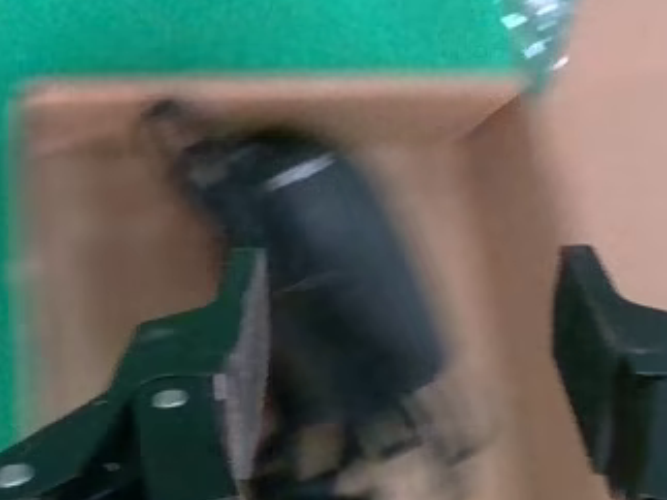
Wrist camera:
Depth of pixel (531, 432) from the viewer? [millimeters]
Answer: 372
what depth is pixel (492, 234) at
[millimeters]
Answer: 386
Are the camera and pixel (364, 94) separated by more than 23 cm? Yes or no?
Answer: Yes
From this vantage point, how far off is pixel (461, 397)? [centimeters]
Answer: 37.9
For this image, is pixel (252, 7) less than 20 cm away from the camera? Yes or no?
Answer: No
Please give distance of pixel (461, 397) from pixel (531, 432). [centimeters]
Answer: 3.2
